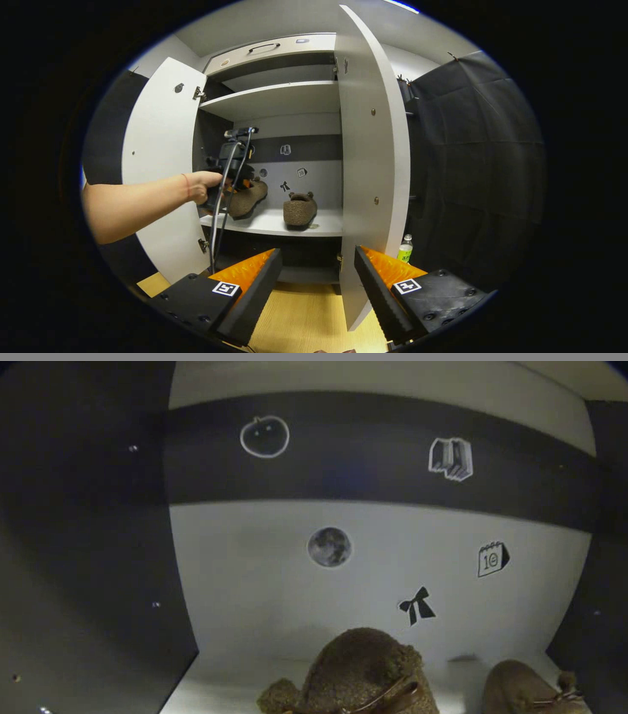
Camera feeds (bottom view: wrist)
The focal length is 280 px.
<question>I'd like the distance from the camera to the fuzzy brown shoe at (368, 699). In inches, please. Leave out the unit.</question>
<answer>4.1</answer>
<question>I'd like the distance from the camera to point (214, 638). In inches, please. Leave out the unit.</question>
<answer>10.8</answer>
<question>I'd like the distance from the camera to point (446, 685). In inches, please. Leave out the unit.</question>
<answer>8.9</answer>
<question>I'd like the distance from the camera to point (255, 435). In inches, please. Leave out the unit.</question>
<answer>8.7</answer>
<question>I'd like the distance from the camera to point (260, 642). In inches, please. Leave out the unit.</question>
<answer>10.7</answer>
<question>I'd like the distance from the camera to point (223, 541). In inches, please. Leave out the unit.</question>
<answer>9.7</answer>
